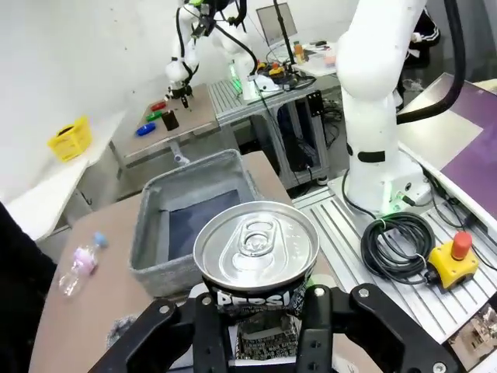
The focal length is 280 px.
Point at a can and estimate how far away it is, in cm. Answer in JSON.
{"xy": [256, 252], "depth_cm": 11.2}
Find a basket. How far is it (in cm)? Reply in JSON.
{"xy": [71, 141], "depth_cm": 159.3}
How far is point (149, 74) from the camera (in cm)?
269.1
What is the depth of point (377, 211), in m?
0.59
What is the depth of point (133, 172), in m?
3.11
